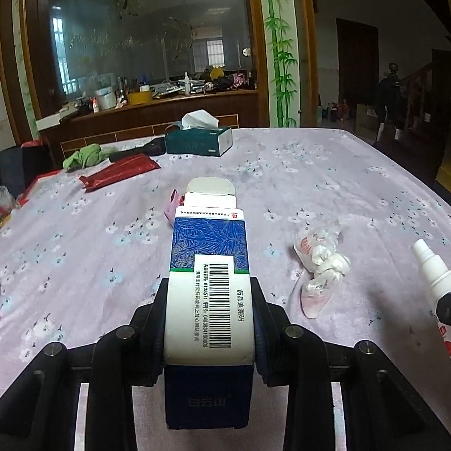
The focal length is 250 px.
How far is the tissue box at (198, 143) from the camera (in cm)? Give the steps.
Real span ≈ 6.3 cm
Edges: (198, 128), (199, 155)
Span in pixels = sqrt((199 - 198)^2 + (155 - 128)^2) = 27 px
Distance from the camera = focal length * real span / span in pixels = 250 * 6.3 / 27 = 58.3 cm
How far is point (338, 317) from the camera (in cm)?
19.1
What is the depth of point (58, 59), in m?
1.033
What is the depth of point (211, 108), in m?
1.042
